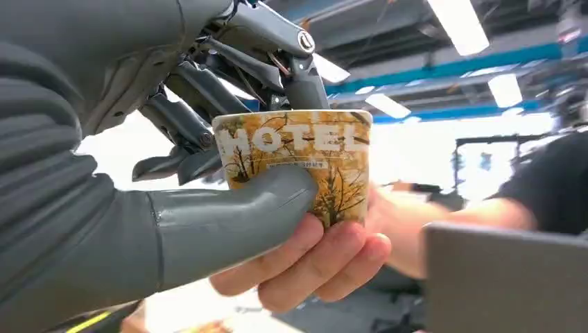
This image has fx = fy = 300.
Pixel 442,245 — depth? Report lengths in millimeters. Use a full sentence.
In camera coordinates, pixel 442,245 has a depth of 133 mm.
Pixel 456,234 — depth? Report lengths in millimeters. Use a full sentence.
In camera coordinates, pixel 456,234 has a depth of 129 mm.
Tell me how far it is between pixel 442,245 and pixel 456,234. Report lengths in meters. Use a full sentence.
Pixel 442,245 and pixel 456,234 are 0.008 m apart.
